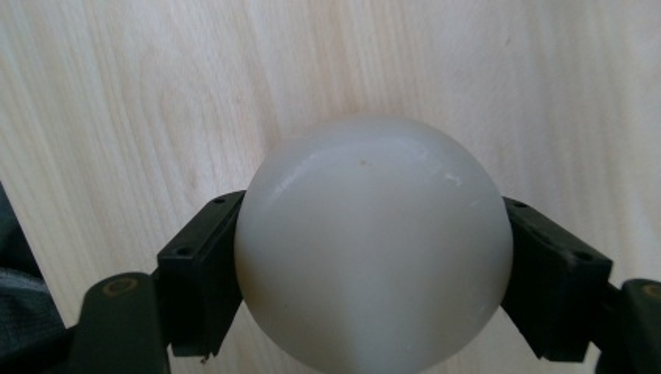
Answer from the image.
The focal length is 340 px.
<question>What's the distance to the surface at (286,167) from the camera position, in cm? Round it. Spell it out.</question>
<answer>seven centimetres</answer>
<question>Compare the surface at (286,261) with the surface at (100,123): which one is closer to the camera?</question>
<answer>the surface at (286,261)</answer>
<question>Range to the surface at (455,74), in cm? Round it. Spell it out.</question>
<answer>twelve centimetres</answer>
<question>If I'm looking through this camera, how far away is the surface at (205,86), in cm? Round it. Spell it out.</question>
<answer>twelve centimetres</answer>
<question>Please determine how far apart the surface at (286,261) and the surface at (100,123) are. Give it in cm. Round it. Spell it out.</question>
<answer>nine centimetres</answer>
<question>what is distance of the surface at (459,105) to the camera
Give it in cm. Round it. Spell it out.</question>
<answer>twelve centimetres</answer>
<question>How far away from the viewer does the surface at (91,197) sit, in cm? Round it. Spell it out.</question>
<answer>twelve centimetres</answer>
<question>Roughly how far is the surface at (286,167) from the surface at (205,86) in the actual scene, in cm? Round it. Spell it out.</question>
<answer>six centimetres</answer>
